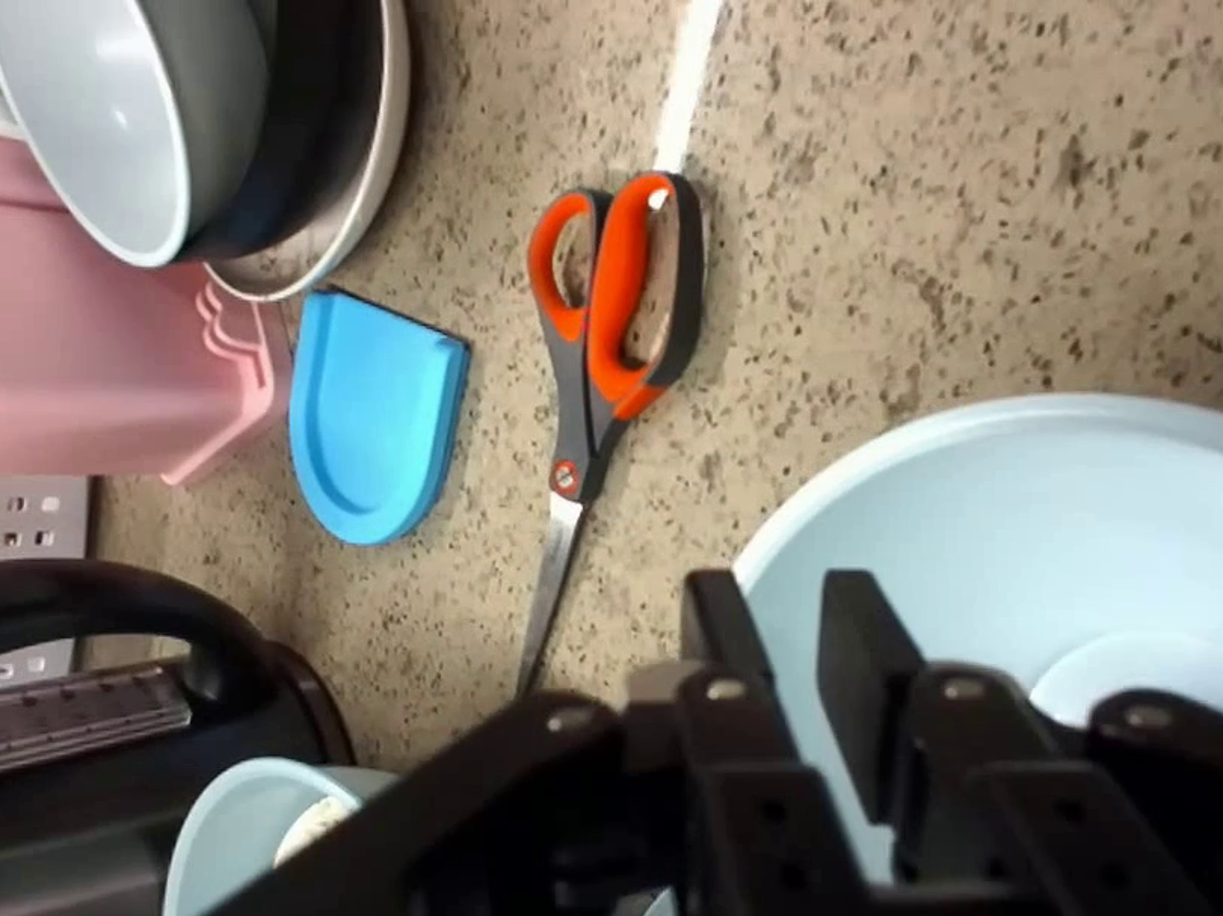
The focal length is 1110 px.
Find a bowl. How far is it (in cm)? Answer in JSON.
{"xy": [92, 92], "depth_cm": 47.1}
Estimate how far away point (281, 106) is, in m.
0.410
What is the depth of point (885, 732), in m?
0.143
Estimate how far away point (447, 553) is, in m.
0.465
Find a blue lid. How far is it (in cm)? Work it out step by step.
Pixel: (381, 367)
Edges: (345, 540), (391, 312)
Apparent size = sqrt((391 - 345)**2 + (540 - 312)**2) = 233 px
Actual size ~ 10.2 cm
Depth = focal length * actual size / apparent size = 1110 * 10.2 / 233 = 48.6 cm
